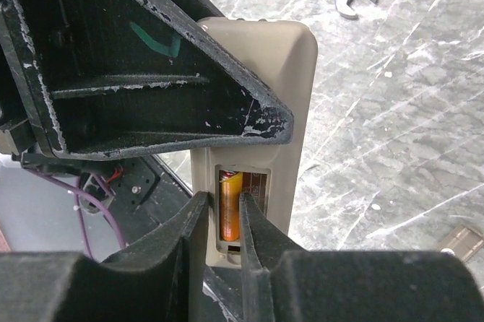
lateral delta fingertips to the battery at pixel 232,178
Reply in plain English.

The off-center distance of the battery at pixel 232,178 from the gripper centerline is 5 mm to the right.

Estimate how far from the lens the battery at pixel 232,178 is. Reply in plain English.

From the viewpoint of this photo, the battery at pixel 232,178 is 137 mm away.

